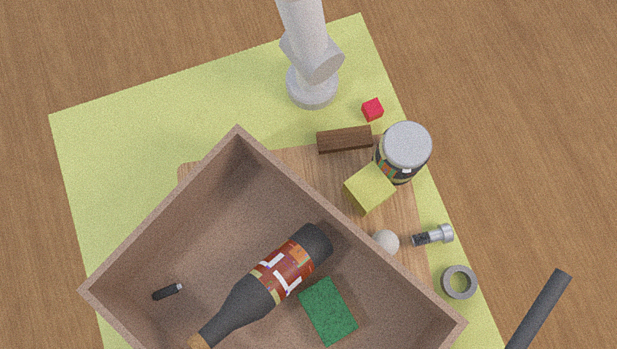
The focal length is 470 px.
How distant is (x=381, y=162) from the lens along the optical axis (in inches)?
26.30

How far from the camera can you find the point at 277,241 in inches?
28.49

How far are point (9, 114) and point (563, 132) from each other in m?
2.004

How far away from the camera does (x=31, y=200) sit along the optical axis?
5.328 ft

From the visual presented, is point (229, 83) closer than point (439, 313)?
No

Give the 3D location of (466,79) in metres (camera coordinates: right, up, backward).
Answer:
(0.580, 0.350, -1.715)

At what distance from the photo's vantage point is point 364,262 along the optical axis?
0.715 m

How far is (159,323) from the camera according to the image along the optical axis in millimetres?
697

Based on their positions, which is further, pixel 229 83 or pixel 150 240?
pixel 229 83

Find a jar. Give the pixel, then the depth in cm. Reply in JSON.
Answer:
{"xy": [403, 151], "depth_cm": 63.6}

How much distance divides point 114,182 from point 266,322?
1.081ft

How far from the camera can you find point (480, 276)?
155.1 centimetres

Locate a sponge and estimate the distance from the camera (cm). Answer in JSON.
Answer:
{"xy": [327, 311], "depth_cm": 67.4}

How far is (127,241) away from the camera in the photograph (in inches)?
23.96

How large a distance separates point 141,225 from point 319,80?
31.8 cm

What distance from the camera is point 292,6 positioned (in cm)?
49.1

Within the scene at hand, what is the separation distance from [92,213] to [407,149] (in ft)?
1.635

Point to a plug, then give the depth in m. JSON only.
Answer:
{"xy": [166, 291], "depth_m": 0.702}

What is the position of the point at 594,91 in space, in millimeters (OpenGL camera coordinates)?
(1042, 301, -1699)

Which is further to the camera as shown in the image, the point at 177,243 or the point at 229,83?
the point at 229,83
